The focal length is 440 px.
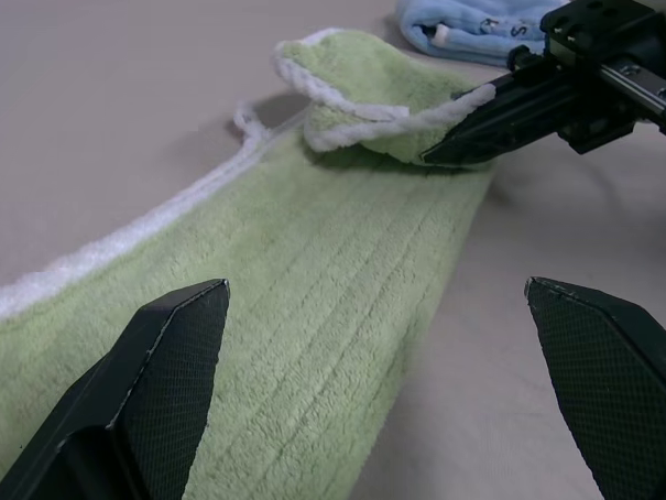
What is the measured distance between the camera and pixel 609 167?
0.878 ft

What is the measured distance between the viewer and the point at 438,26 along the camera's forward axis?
1.289ft

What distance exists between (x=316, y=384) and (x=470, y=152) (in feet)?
0.44

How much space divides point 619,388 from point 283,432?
8.1 centimetres

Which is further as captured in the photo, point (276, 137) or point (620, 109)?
point (276, 137)

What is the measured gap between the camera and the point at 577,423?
0.264ft

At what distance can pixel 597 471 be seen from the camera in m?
0.07

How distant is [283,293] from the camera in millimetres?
152

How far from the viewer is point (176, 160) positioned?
217 mm

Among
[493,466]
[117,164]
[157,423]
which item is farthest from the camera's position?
[117,164]

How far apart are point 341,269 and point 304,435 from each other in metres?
0.07

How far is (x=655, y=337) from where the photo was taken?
6.8 centimetres

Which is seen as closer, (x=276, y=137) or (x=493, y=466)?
(x=493, y=466)

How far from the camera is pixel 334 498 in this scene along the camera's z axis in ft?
0.36

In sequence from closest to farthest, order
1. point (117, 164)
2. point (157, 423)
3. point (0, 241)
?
1. point (157, 423)
2. point (0, 241)
3. point (117, 164)

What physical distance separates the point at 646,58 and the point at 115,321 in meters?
0.22

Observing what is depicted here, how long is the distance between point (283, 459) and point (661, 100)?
0.583ft

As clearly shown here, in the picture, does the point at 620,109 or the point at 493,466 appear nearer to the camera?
the point at 493,466

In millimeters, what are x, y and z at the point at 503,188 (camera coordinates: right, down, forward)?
(92, -33, 233)

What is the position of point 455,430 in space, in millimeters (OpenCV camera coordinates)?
(38, 55, 131)

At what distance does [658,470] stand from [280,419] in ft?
0.28

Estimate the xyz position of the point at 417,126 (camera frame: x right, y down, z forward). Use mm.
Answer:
(40, -58, 203)

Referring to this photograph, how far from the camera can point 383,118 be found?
0.678ft
